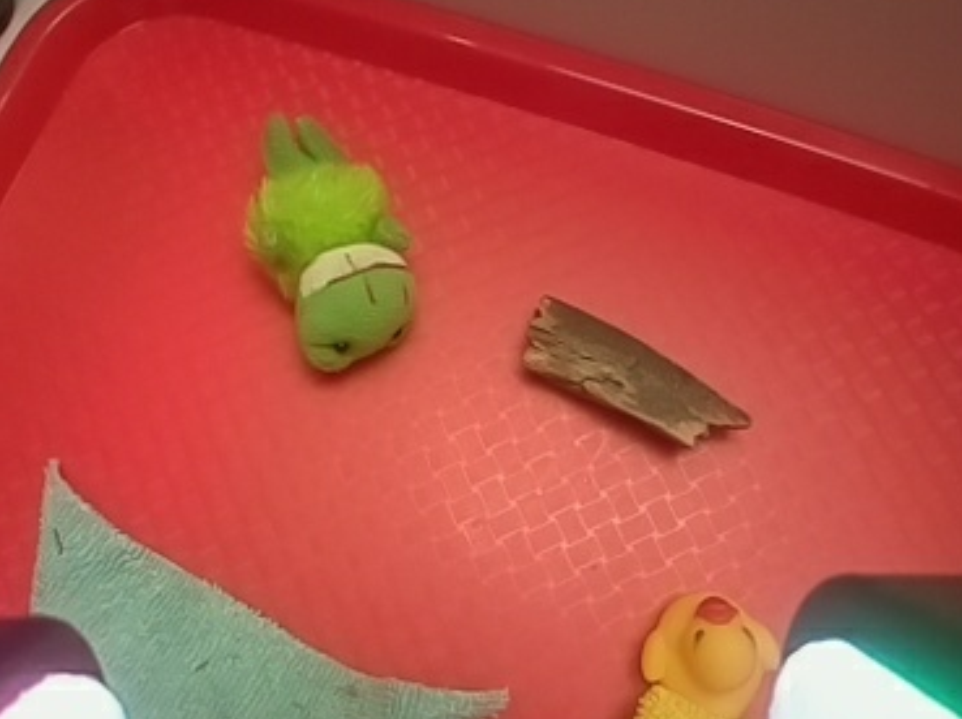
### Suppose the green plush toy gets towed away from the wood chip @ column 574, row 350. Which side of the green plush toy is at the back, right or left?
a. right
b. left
a

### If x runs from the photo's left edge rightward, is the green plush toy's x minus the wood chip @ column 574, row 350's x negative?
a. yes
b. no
a

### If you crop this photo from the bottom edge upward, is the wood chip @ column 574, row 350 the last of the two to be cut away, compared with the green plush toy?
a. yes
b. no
b

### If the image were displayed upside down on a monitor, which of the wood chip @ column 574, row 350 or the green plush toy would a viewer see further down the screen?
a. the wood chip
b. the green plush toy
b

